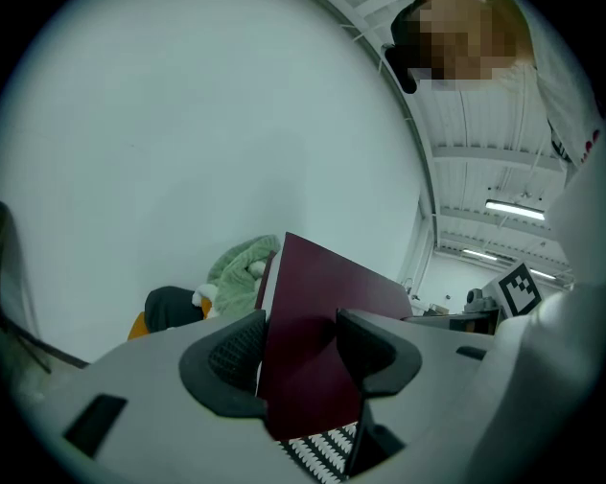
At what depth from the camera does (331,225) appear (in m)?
0.736

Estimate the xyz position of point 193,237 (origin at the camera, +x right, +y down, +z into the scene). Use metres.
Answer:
(-0.343, -0.014, 0.389)

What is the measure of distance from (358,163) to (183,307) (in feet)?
3.468

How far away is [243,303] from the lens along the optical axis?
29.9 cm

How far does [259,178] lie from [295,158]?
18.3 centimetres

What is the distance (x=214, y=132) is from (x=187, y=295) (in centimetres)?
52.9

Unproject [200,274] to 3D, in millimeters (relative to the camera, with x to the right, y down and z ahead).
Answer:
(-343, 111, 423)

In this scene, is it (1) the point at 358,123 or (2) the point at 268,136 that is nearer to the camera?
(2) the point at 268,136

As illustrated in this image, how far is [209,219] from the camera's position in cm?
41.1

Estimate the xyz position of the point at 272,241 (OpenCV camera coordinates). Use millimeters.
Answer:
(-91, -3, 430)

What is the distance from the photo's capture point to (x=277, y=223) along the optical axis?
55.8 cm

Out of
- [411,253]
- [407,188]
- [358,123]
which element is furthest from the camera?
[411,253]

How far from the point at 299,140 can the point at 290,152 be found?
81 millimetres

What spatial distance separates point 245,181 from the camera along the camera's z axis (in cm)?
45.3

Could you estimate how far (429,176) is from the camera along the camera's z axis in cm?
194.5

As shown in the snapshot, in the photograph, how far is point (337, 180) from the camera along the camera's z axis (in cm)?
70.5

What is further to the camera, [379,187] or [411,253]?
[411,253]

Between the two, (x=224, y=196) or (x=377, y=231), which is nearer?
(x=224, y=196)

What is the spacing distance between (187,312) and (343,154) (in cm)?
95.3

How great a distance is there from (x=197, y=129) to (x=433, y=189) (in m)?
3.212

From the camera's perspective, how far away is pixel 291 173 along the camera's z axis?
1.788 ft

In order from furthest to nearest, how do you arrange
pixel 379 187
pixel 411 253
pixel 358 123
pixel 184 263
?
pixel 411 253 → pixel 379 187 → pixel 358 123 → pixel 184 263

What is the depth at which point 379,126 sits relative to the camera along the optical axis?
86.4 cm
